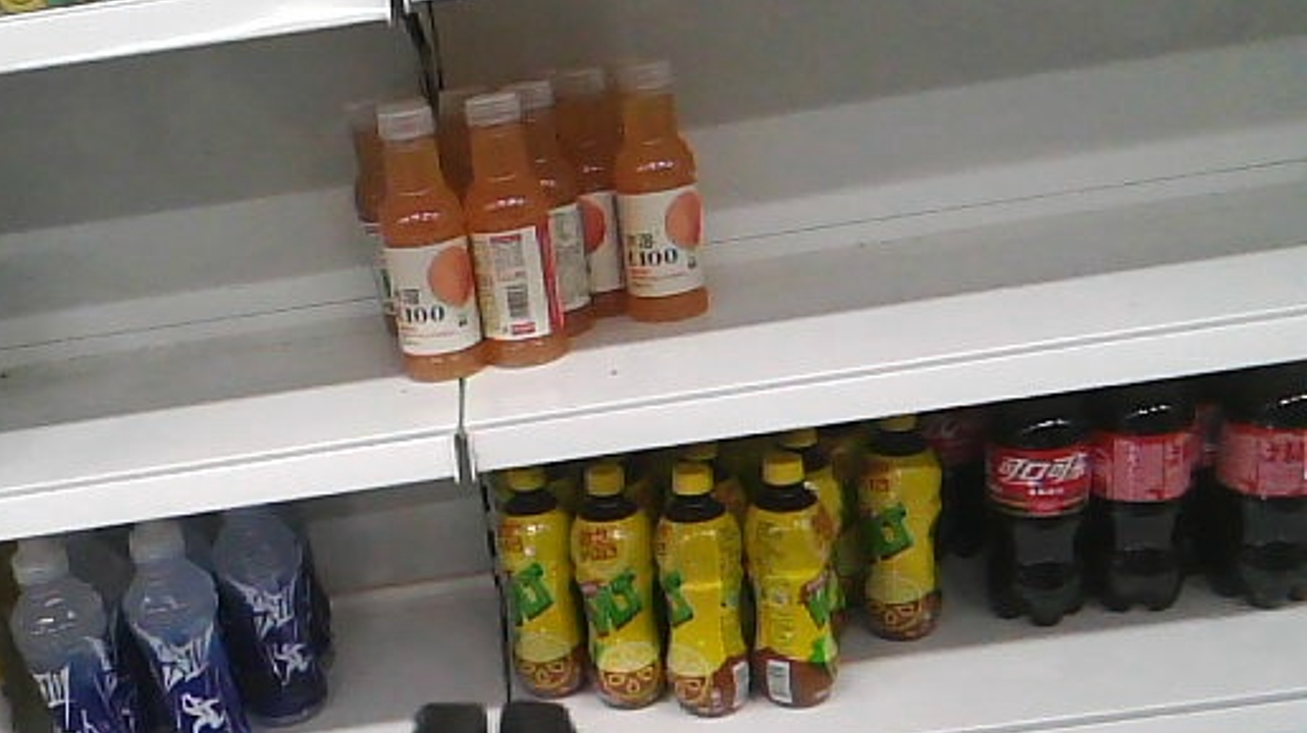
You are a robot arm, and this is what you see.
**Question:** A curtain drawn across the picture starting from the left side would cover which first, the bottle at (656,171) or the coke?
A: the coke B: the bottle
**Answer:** B

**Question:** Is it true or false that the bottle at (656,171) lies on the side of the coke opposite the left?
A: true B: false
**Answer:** B

